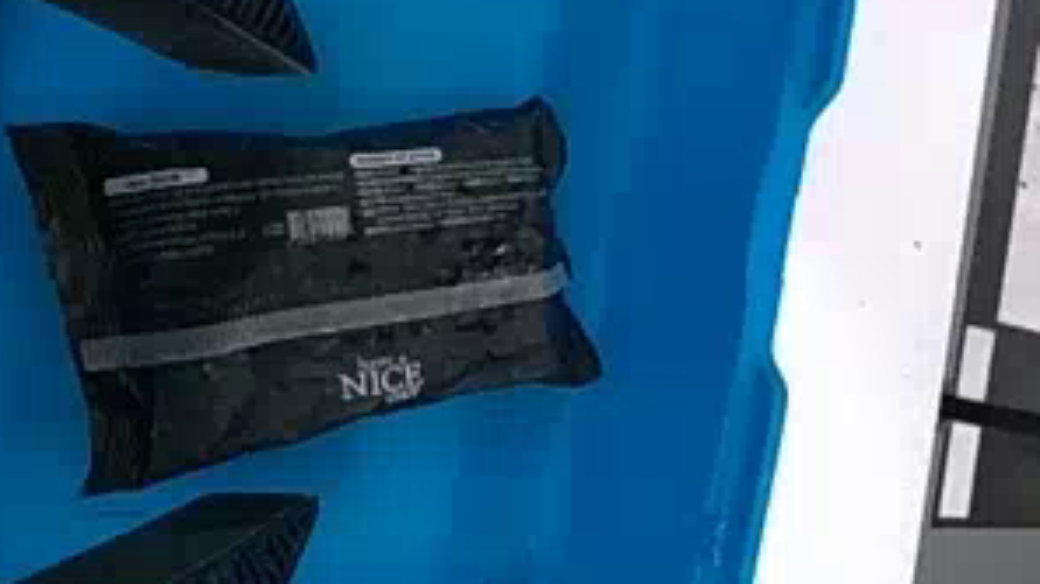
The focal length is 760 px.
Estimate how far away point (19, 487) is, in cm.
18.9
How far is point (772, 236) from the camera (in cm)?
22.5
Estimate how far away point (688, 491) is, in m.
0.22
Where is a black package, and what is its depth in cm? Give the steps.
Pixel: (327, 278)
Edge pixels: (63, 310), (552, 201)
Apparent size = √((552 - 63)² + (310 - 201)²) = 501 px
Real size ≈ 12.6 cm
Depth = focal length × real size / apparent size = 760 × 12.6 / 501 = 19.1 cm
